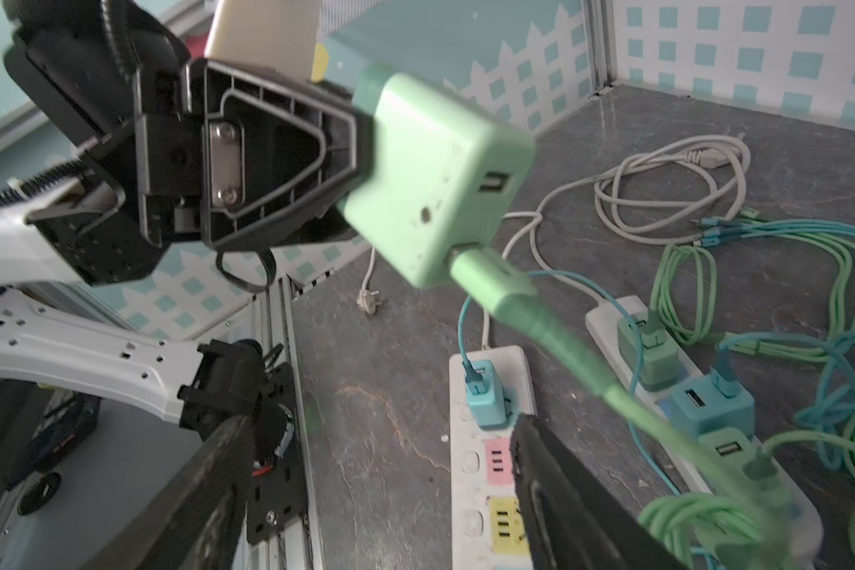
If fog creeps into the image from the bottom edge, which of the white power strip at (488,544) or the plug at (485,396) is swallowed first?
the white power strip

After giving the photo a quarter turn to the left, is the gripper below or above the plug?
below

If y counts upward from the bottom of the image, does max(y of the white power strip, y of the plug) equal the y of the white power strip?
no

